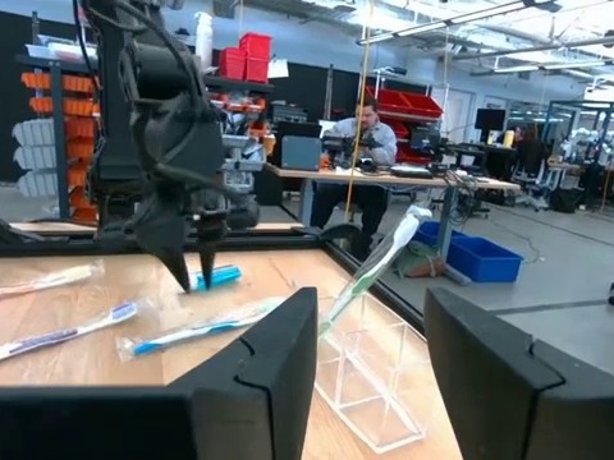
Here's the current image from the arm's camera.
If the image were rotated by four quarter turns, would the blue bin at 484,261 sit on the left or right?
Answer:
right
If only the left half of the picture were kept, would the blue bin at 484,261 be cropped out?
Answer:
yes
